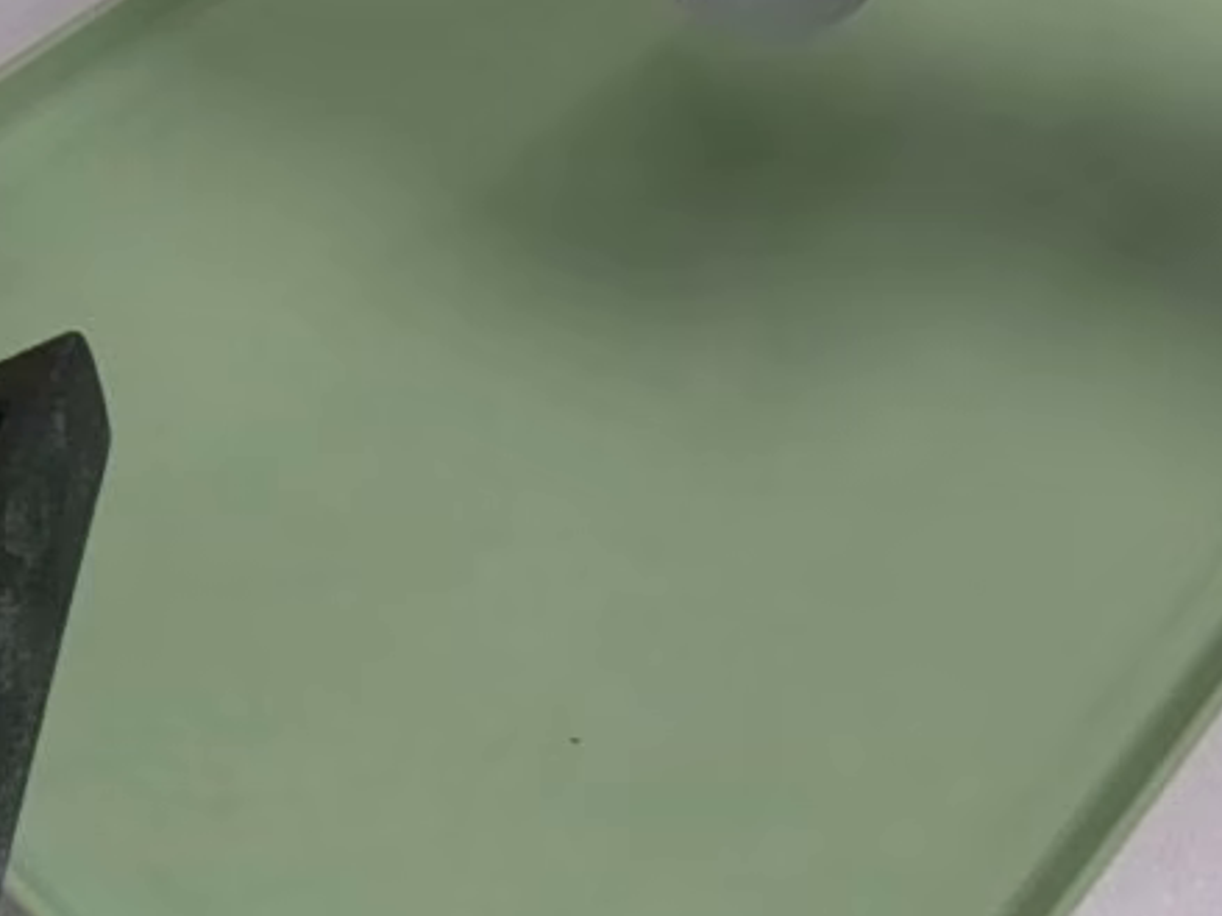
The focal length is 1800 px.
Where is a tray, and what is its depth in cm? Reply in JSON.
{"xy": [772, 416], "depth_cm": 37.0}
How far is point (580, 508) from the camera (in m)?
0.354
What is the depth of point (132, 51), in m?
0.393
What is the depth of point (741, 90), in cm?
41.2
